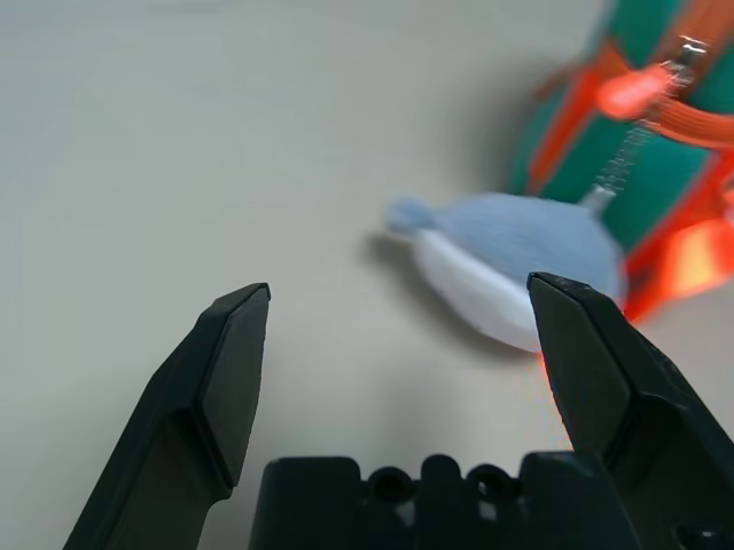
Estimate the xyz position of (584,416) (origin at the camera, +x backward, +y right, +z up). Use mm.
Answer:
(-91, 44, -28)

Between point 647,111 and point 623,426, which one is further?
point 647,111

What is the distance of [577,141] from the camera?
0.21m

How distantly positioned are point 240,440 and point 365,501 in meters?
0.04

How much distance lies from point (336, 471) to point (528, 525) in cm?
2.7

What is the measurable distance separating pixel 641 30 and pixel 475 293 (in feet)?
0.43

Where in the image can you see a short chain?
[619,167]

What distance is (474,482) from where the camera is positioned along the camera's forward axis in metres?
0.06

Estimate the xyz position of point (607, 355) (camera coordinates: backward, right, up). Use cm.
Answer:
(-8.4, 4.4, -1.5)

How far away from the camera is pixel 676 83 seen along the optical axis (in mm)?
175

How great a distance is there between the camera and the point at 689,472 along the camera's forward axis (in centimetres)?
6.8

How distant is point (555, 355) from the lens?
107 millimetres

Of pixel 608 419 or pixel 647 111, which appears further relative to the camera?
pixel 647 111

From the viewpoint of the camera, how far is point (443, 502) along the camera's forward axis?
61mm

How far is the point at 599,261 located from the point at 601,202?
0.04m

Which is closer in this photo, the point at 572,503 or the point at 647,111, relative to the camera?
the point at 572,503

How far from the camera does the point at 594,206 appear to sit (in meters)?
0.21

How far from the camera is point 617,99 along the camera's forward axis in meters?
0.18
